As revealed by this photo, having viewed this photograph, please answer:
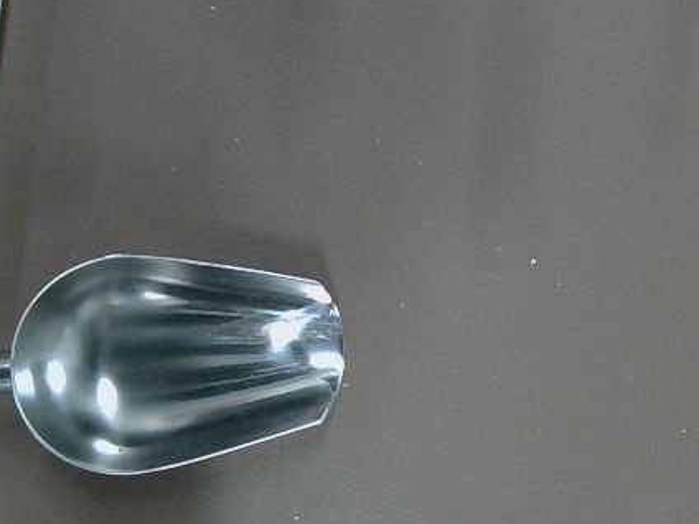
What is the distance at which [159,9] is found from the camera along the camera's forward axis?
0.380 meters

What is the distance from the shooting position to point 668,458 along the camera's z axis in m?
0.386

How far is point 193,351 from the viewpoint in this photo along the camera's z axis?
36.0 cm

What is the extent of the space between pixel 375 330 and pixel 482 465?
0.089 m

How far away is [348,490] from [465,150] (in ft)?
0.594

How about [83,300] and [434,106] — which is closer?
[83,300]

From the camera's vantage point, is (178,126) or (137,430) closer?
(137,430)

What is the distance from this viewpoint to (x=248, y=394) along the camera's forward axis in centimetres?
36.3

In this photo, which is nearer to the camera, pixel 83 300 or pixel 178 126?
pixel 83 300

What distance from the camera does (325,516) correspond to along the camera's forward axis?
378 millimetres

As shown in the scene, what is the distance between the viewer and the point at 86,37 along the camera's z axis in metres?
0.378

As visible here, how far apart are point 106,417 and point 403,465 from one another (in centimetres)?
14.5

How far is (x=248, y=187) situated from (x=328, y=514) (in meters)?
0.169

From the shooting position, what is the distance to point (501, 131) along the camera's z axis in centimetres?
38.6

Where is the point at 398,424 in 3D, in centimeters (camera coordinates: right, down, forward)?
(2.5, 8.2, 38.1)

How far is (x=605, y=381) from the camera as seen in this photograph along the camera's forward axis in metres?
0.386

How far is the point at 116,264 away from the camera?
34.0cm

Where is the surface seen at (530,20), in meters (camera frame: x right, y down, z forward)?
(0.091, -0.121, 0.388)

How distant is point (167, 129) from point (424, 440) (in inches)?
7.87

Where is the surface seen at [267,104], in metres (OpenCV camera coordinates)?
(-0.040, -0.077, 0.382)

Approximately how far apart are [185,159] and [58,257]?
78 millimetres
